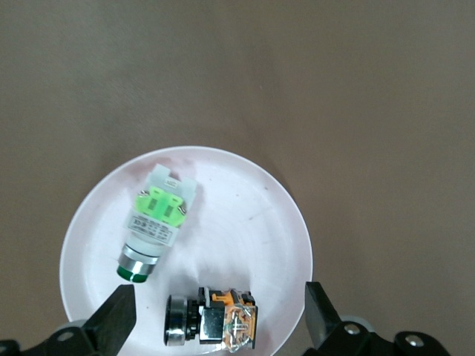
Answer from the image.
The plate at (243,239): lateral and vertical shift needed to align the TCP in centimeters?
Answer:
Right 1.3 centimeters / up 0.9 centimeters.
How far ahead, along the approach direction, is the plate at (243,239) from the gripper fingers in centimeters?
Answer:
Around 7.0 centimeters.
